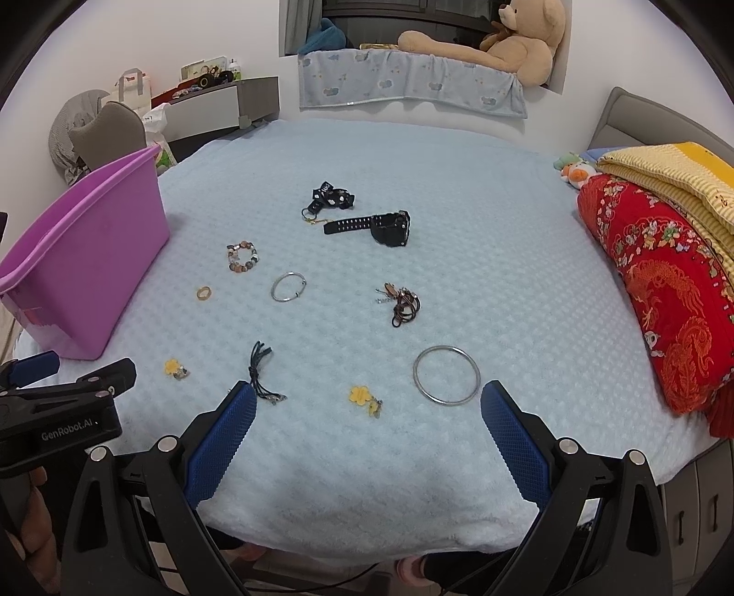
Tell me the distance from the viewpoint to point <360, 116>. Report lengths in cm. 117.2 cm
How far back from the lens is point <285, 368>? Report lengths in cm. 27.7 cm
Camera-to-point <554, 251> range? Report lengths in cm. 46.8 cm
